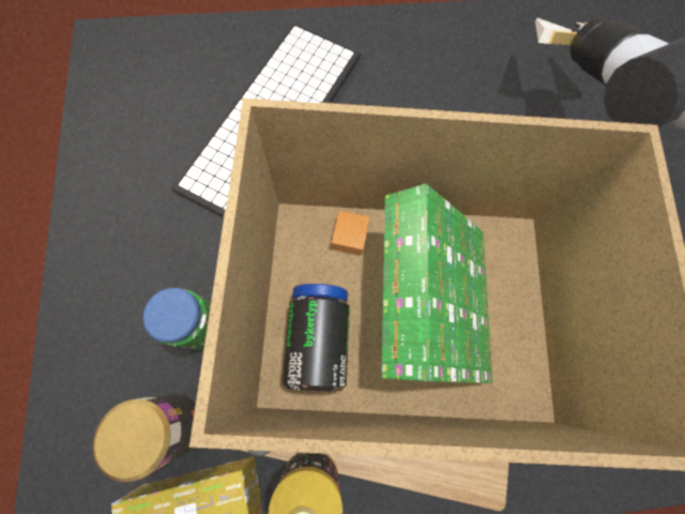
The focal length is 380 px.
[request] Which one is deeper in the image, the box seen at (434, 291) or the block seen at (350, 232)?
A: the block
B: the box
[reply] A: the block
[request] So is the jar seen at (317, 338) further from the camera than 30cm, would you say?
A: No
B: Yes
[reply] B: Yes
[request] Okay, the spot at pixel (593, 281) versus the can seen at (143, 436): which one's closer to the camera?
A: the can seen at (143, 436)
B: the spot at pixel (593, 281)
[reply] A: the can seen at (143, 436)
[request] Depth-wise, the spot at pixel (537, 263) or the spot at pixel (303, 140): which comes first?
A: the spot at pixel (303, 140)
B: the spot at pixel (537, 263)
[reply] A: the spot at pixel (303, 140)
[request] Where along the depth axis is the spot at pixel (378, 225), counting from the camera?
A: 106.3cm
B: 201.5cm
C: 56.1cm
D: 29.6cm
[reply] C: 56.1cm
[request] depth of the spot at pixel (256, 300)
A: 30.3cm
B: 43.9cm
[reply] B: 43.9cm
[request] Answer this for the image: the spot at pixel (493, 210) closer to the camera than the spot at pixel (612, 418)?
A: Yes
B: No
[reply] B: No
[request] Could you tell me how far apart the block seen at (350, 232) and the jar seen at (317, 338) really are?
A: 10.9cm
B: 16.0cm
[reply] B: 16.0cm
